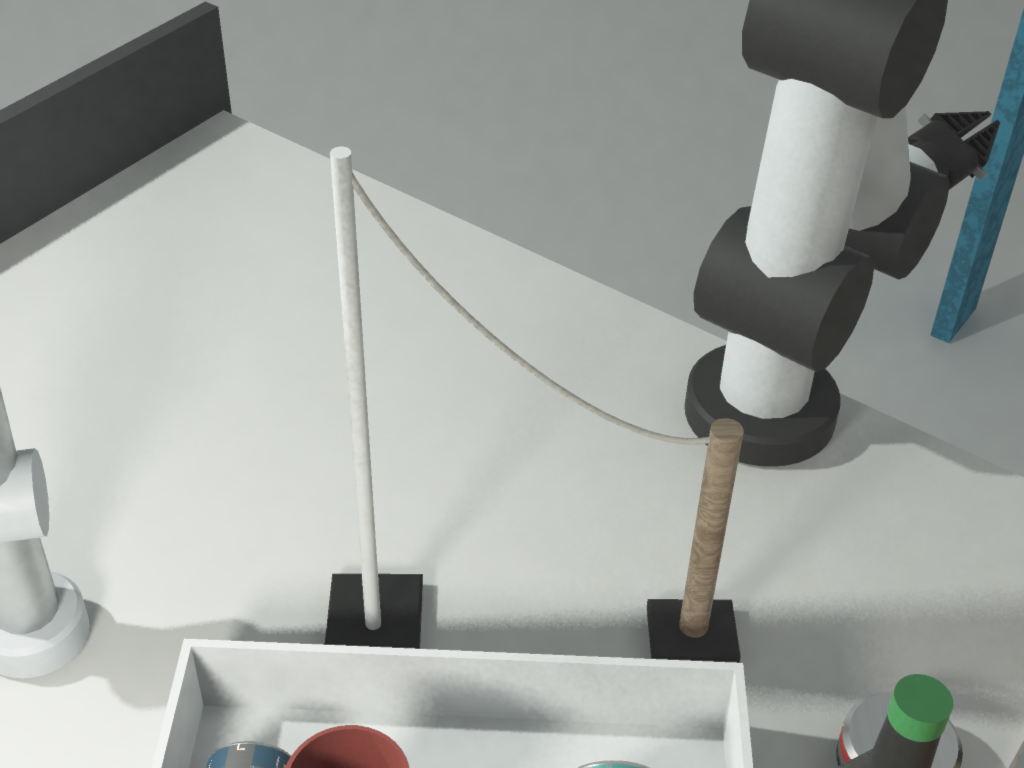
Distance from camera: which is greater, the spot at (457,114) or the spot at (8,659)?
spot at (457,114)
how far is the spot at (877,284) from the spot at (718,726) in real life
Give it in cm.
189.7
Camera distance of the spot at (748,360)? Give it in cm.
124.5
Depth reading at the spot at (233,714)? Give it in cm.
107.9
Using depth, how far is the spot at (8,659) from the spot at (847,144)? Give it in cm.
73.9
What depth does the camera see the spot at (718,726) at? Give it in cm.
107.8
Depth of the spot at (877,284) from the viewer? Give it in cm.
283.4
